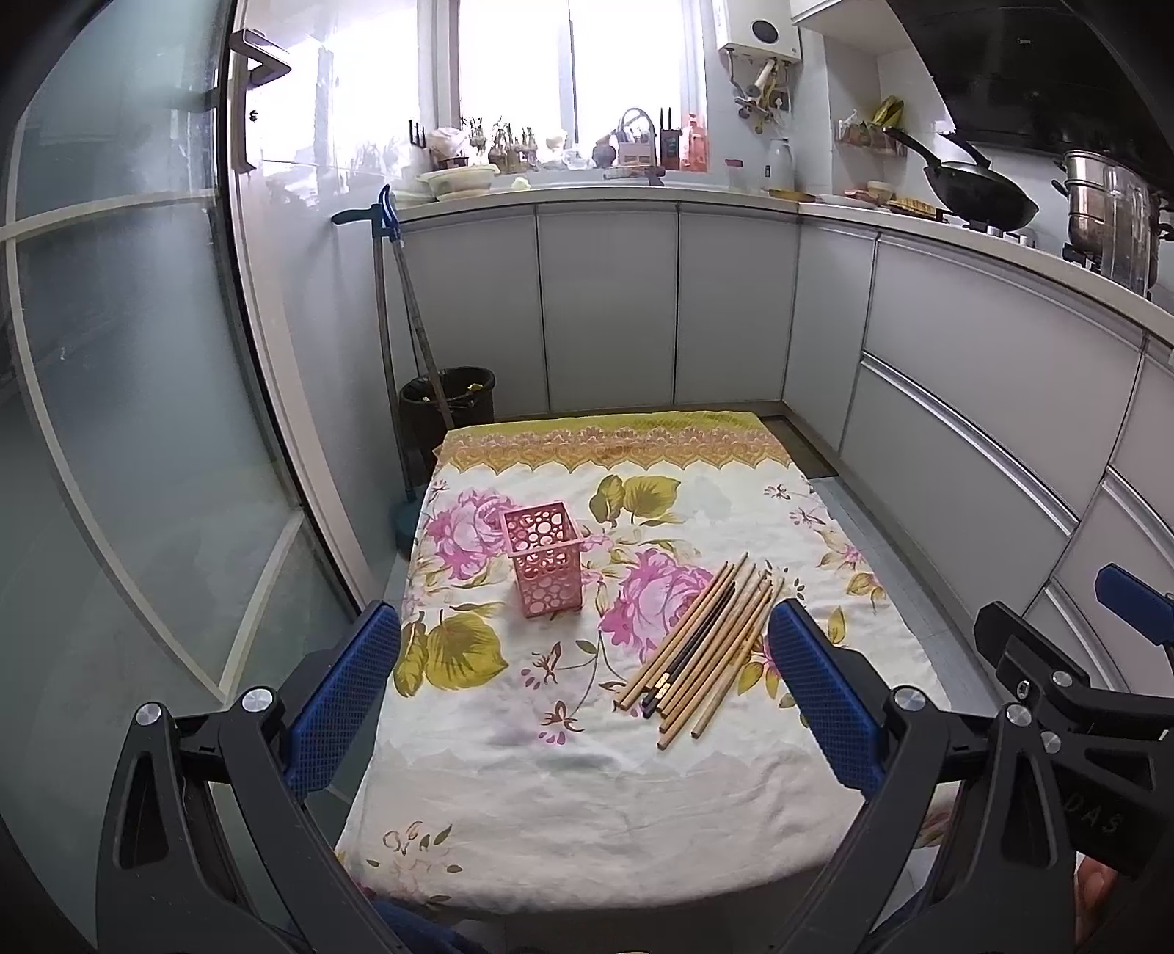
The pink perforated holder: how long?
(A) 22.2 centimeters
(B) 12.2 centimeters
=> B
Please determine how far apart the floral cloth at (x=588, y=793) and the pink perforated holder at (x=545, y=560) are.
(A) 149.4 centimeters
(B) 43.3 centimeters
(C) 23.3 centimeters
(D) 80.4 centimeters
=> C
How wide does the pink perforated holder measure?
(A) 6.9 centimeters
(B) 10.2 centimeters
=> A
